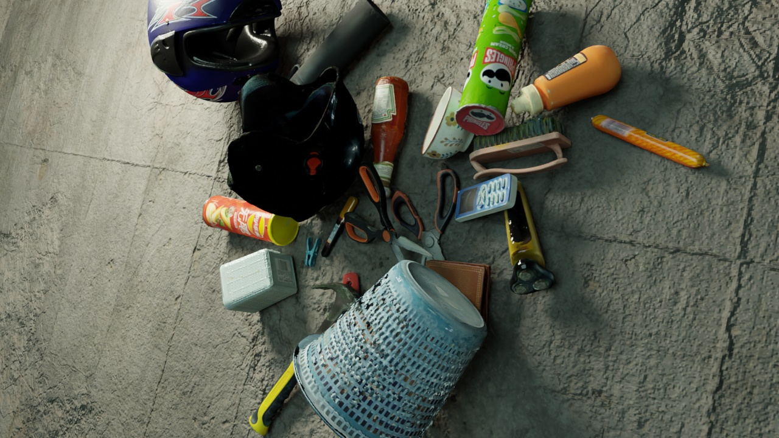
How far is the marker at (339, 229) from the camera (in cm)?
100.1
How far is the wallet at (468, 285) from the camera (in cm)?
82.7
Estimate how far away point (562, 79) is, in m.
0.73
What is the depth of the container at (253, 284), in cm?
103.4
